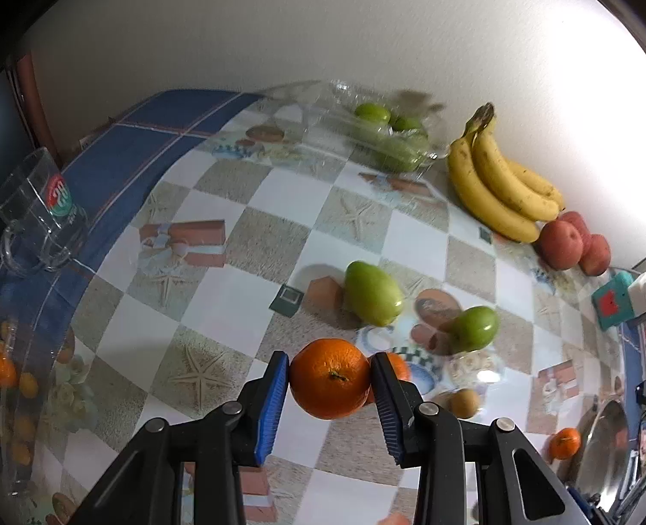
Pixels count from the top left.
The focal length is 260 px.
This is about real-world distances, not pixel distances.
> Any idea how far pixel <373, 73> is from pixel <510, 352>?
around 40.6 cm
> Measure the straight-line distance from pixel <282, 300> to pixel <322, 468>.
around 12.9 cm
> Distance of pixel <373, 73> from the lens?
around 31.8 cm
